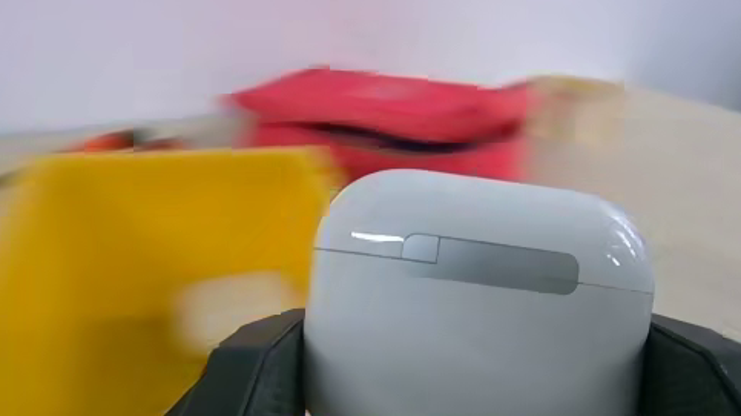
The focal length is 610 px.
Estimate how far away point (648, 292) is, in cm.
8.6
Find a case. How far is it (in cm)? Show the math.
Location: (474, 323)
Edge pixels: (309, 302), (644, 346)
Span in the image = sqrt((644 - 309)^2 + (346 - 302)^2) = 338 px
Physical span ≈ 4.9 cm
Depth = focal length * physical span / span in the image = 610 * 4.9 / 338 = 8.8 cm
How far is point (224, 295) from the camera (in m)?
0.27
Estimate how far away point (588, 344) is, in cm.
8.6
